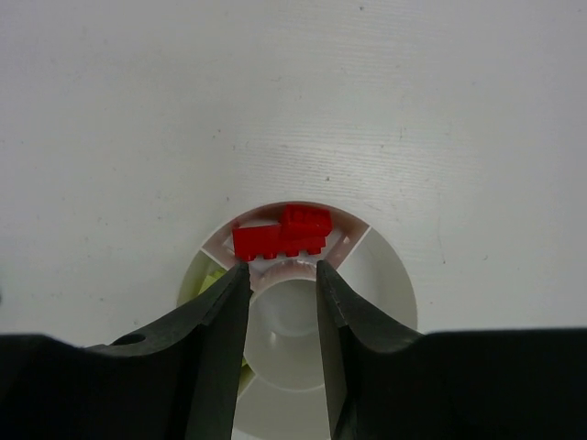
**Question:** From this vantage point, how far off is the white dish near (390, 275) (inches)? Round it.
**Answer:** 9 inches

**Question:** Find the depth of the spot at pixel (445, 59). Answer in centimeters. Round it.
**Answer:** 32 centimeters

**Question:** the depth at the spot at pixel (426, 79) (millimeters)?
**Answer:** 317 millimeters

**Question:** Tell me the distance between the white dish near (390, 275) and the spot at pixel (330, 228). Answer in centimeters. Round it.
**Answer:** 5 centimeters

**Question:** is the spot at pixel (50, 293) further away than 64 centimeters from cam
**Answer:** no

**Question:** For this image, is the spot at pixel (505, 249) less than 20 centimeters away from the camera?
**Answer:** no

